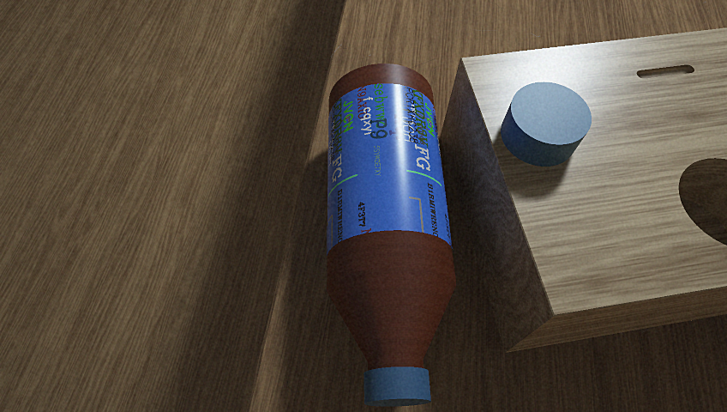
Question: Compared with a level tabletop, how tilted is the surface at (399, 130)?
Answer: Approximately 10°.

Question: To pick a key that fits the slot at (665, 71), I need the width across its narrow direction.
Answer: Approximately 0.6 cm.

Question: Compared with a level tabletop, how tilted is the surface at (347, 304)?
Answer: Approximately 63°.

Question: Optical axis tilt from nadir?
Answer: Approximately 28°.

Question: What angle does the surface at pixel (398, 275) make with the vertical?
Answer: Approximately 61°.

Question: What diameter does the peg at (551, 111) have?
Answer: Approximately 3.7 cm.

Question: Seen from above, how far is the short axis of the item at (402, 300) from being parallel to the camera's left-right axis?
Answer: Approximately 3°.

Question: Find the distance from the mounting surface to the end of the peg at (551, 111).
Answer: Approximately 1.8 cm.

